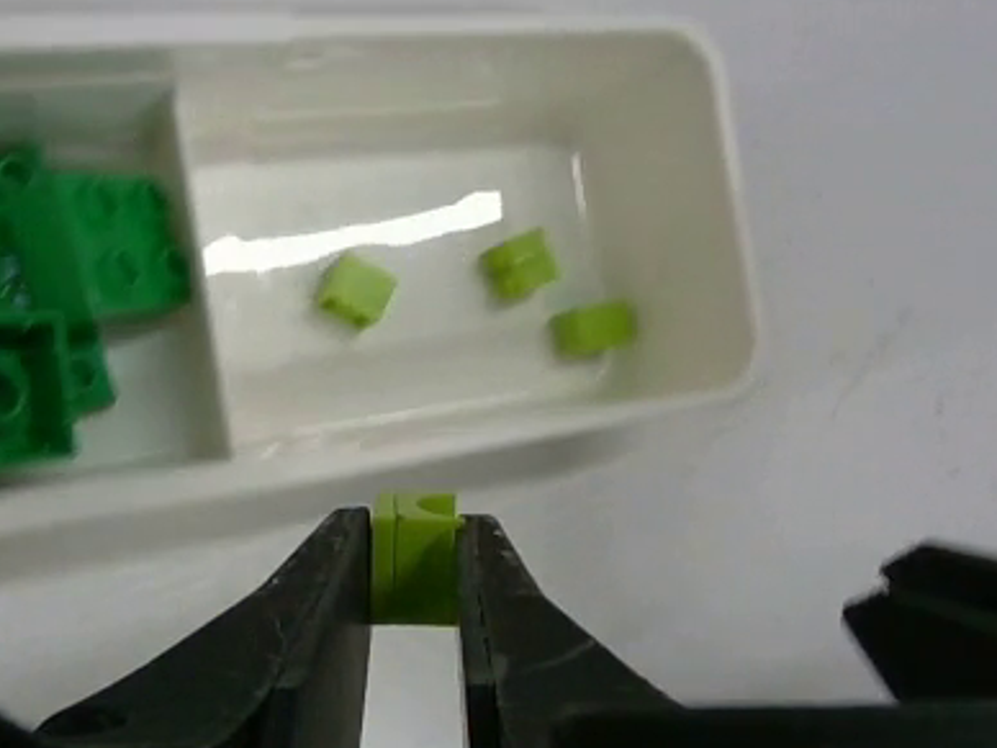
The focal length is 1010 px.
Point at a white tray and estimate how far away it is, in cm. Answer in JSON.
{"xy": [407, 142], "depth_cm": 28.3}
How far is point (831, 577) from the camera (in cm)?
33.7
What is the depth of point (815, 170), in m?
0.34
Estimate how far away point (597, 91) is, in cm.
27.7
